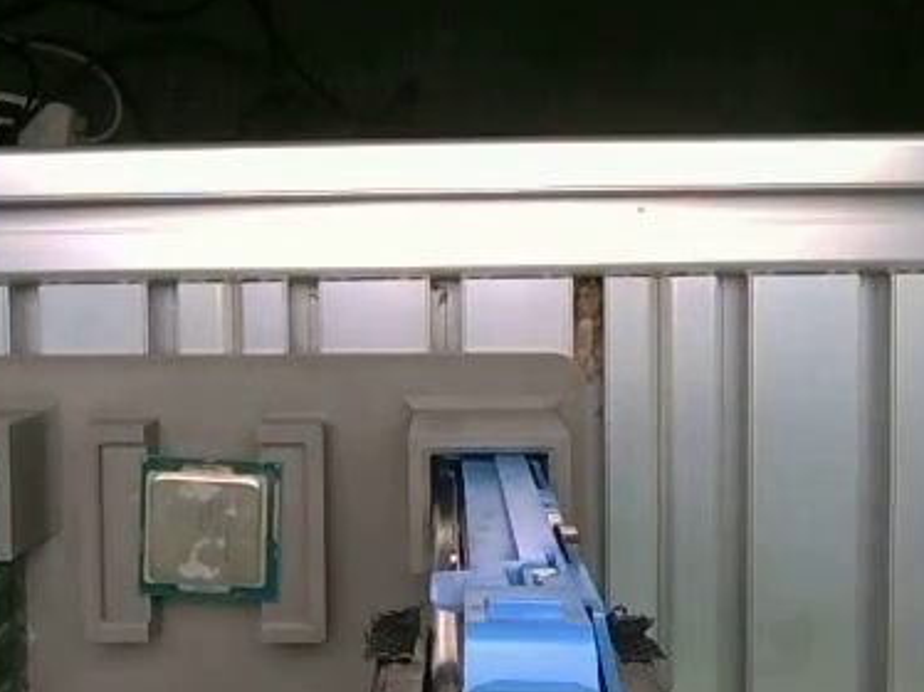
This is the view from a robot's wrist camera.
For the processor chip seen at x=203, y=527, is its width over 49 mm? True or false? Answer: False
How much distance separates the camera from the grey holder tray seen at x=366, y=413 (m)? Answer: 0.26
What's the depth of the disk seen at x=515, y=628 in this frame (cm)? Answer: 13
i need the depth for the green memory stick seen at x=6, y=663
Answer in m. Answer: 0.26
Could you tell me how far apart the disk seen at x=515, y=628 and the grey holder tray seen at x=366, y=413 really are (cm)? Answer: 14
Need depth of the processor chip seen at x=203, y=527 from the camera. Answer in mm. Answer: 254
